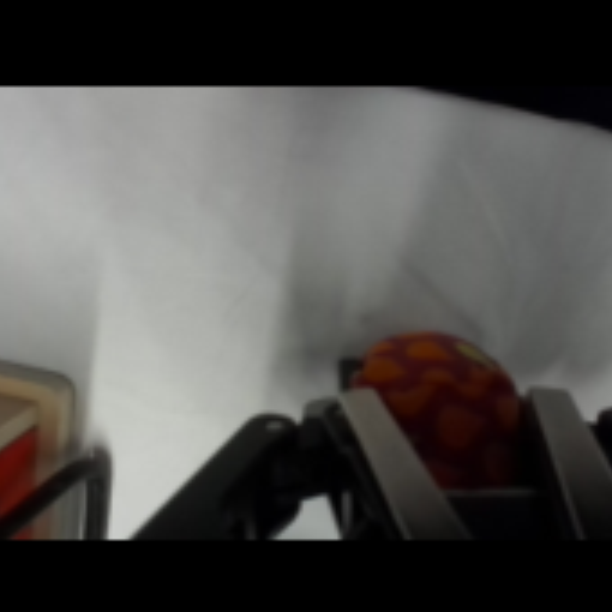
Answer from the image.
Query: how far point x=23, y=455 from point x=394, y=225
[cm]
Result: 15.5 centimeters
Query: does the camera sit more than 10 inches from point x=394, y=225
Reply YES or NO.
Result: NO
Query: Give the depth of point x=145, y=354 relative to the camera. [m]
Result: 0.165 meters
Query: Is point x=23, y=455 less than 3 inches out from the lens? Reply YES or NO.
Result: NO
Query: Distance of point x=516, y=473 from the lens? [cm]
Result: 10.1 centimeters
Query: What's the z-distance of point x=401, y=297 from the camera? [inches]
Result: 6.0 inches
